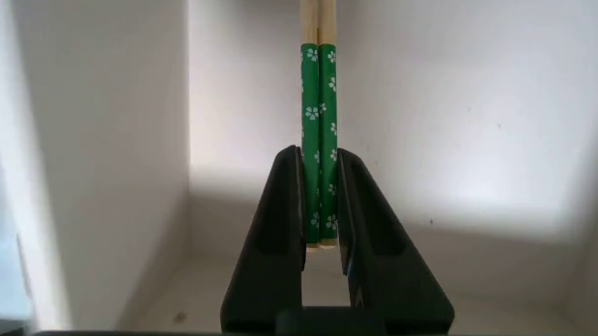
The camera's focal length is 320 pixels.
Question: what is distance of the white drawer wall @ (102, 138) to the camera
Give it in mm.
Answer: Close to 161 millimeters.

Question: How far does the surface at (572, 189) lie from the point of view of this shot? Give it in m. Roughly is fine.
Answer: Estimated at 0.23 meters.

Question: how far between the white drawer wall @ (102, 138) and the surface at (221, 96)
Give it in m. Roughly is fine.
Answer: About 0.09 meters apart.

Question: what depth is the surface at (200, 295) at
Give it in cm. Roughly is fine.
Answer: Close to 22 centimeters.

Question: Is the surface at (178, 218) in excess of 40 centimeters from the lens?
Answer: no

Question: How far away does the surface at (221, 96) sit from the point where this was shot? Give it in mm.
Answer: That's 236 millimeters.

